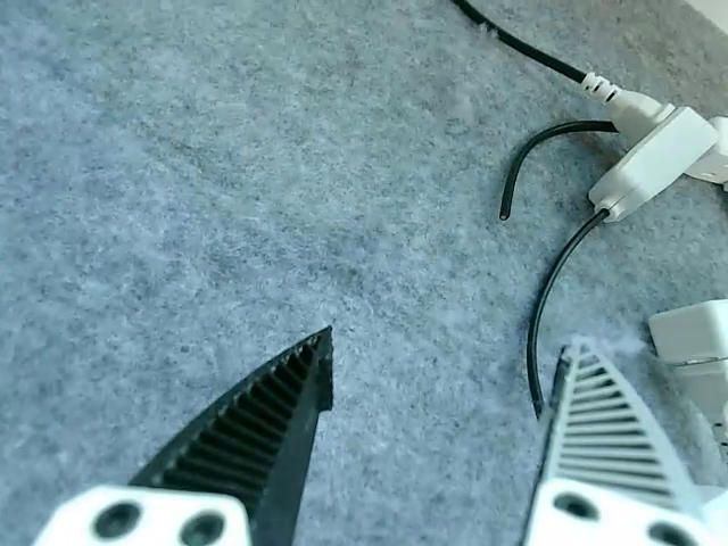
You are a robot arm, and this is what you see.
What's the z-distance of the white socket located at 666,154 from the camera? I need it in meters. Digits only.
0.204

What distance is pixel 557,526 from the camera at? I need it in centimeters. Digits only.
7.0

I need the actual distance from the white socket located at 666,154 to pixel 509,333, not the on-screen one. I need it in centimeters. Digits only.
9.8

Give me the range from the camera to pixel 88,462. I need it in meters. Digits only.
0.131

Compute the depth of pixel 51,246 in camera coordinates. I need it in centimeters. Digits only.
14.6

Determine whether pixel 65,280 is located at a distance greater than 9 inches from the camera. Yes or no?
no

